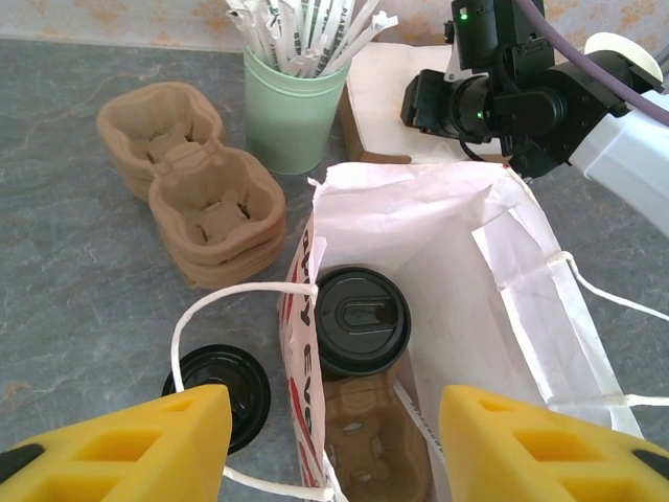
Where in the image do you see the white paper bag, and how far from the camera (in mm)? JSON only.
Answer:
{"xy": [460, 261], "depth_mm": 291}

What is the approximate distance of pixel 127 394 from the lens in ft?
1.262

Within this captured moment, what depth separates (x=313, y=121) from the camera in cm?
43.5

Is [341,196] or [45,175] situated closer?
[341,196]

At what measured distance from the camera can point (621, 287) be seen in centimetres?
54.4

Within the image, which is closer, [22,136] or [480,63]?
[480,63]

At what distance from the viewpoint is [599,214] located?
58.7 centimetres

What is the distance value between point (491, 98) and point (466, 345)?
0.711 ft

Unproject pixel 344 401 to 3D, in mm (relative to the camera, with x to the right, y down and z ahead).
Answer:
(14, 136, 376)

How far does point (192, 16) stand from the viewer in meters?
0.547

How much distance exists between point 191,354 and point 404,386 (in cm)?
20.9

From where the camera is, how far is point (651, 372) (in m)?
0.501

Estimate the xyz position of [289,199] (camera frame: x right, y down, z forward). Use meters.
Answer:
(-0.049, -0.064, 0.500)

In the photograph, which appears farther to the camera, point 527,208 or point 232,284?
point 232,284

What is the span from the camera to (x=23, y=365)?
1.240 ft

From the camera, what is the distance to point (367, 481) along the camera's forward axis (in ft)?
1.260

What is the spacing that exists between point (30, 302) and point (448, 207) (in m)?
0.402

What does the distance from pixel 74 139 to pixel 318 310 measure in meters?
0.375

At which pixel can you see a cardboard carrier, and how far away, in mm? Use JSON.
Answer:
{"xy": [361, 460], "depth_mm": 391}
